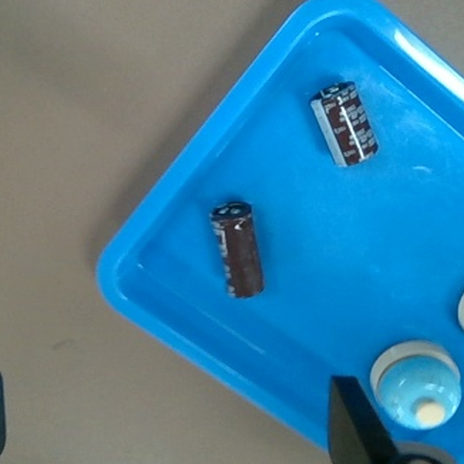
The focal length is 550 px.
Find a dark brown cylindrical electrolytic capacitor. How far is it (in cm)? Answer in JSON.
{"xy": [232, 218], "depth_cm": 36.2}
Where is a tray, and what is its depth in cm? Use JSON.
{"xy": [375, 246], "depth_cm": 39.4}
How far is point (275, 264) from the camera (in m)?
0.404
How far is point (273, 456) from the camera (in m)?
0.470
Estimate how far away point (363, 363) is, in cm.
43.1
